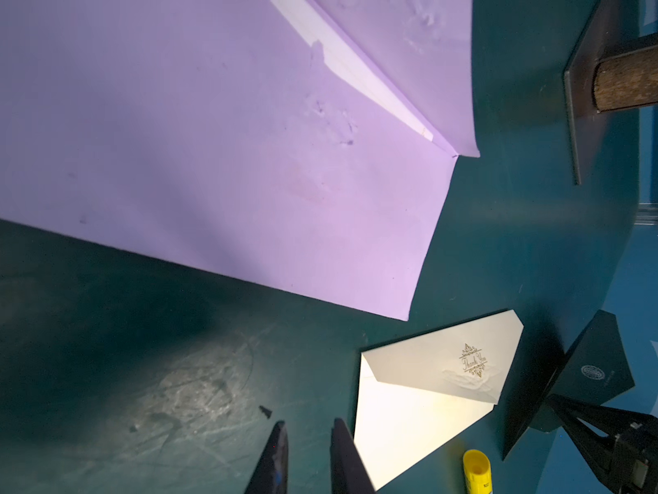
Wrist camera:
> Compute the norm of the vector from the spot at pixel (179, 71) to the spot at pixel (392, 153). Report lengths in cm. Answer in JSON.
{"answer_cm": 10}
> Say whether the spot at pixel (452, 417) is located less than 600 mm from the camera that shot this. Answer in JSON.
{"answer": true}
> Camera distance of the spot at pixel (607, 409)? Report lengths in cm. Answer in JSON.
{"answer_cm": 29}
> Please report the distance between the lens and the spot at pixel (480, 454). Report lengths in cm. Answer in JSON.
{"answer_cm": 29}
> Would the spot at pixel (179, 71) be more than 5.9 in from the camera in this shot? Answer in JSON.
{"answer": false}
